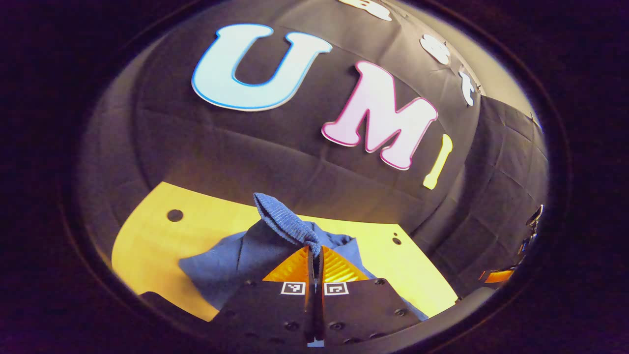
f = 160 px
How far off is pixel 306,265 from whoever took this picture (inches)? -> That's 3.8 inches.
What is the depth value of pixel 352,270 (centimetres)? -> Close to 8.7 centimetres.
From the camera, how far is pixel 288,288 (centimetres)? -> The depth is 6.4 centimetres.
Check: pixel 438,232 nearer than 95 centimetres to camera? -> yes
